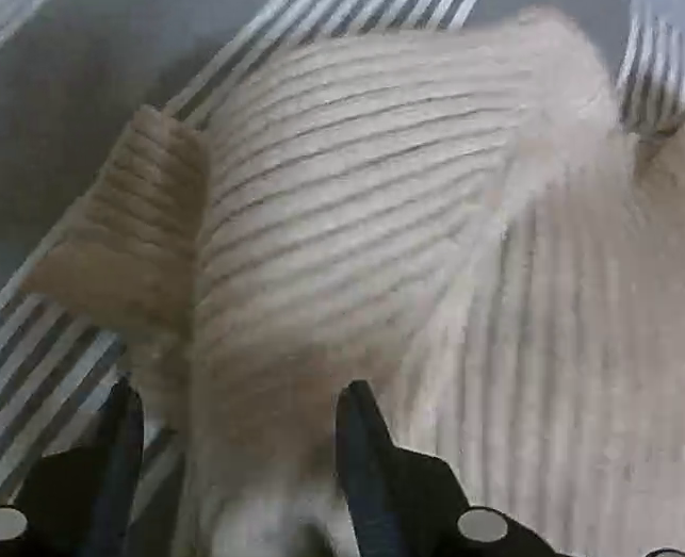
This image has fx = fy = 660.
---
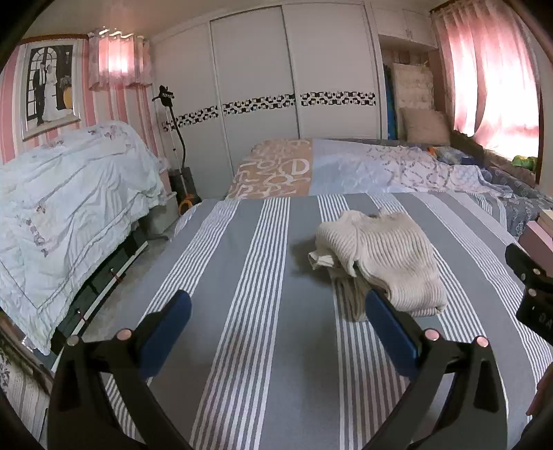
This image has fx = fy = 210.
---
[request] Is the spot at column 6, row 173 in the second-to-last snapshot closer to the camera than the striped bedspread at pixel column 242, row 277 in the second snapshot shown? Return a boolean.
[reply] true
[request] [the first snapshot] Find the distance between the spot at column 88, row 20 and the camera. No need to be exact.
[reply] 267mm
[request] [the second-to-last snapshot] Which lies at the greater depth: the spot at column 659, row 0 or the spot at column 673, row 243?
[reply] the spot at column 659, row 0
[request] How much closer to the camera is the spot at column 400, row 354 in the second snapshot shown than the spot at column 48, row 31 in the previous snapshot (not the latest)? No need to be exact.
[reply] 195mm
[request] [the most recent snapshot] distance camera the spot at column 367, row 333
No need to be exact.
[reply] 258mm
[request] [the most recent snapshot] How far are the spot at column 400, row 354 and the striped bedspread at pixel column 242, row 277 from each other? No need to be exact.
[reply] 366mm
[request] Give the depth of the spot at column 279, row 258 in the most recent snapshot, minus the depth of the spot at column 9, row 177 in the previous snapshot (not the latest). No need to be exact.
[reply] 216mm
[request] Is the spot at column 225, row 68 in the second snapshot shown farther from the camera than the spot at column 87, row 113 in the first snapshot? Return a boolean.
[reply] true
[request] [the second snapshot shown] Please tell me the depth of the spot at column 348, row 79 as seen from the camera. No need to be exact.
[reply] 1926mm
